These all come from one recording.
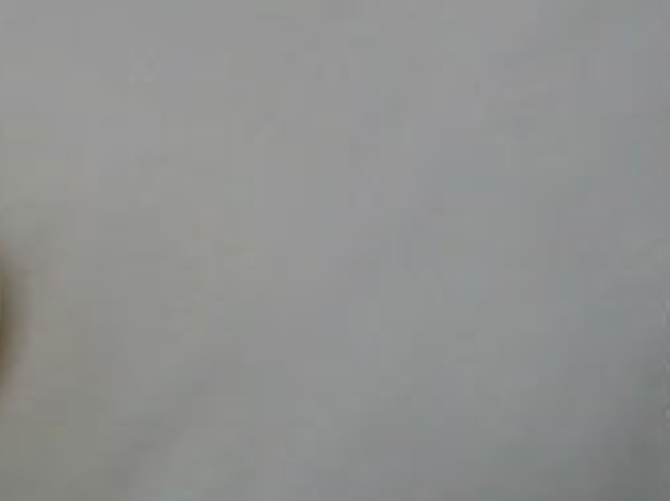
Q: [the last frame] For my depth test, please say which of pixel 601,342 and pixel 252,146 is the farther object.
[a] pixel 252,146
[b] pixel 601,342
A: a
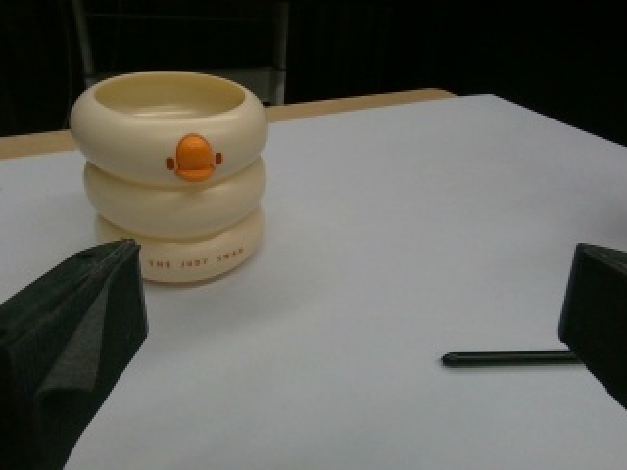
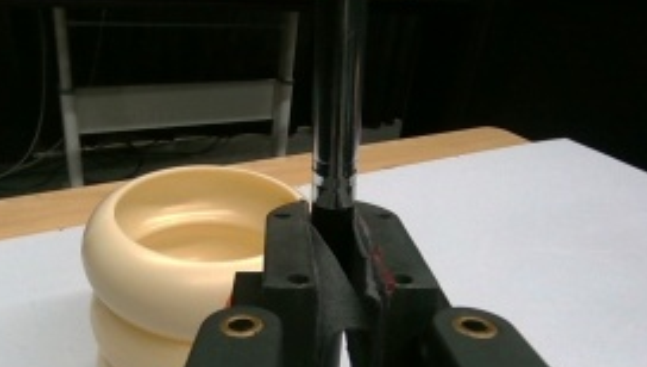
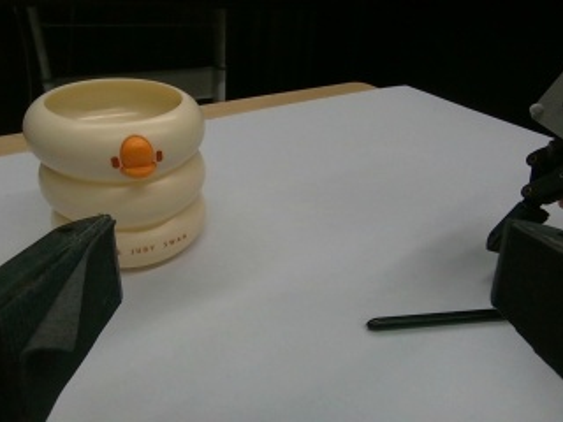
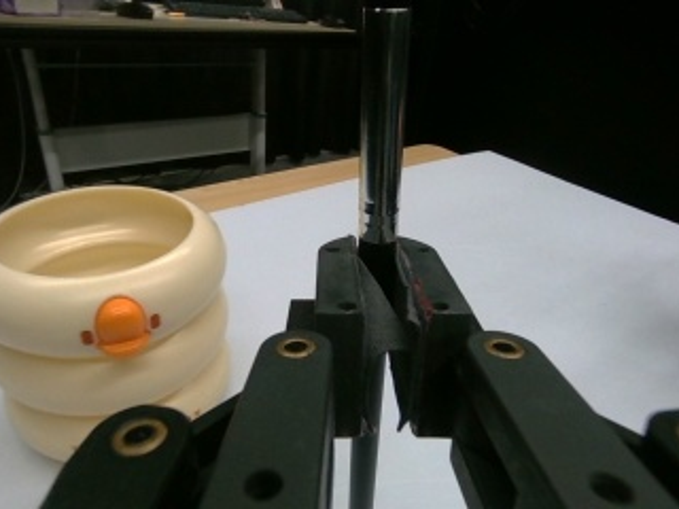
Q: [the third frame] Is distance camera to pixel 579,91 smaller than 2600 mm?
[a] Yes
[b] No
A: a
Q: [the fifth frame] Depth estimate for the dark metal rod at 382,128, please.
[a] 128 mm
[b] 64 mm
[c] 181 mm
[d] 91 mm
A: d
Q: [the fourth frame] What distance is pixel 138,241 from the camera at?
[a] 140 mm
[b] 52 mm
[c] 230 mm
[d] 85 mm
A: c
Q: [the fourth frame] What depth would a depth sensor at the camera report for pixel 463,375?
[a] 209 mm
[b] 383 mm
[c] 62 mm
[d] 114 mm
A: a
